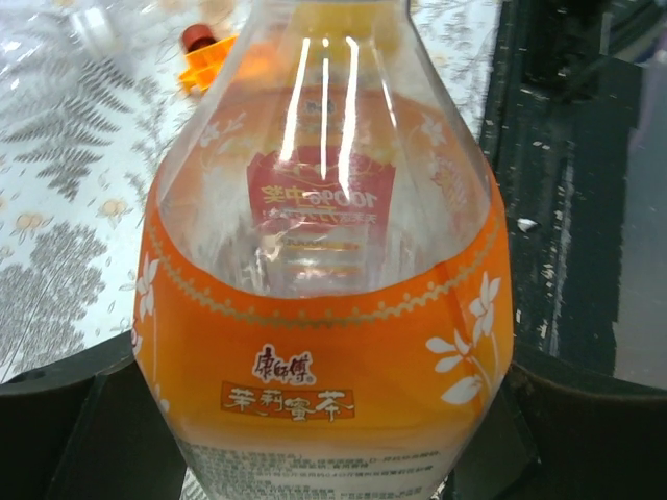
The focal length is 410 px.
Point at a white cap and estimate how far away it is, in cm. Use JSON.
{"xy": [91, 23], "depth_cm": 27.7}
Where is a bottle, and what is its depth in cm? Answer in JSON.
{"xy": [323, 323], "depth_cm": 5.9}
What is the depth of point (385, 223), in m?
0.07
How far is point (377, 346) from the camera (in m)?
0.06
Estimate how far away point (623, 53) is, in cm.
38.0
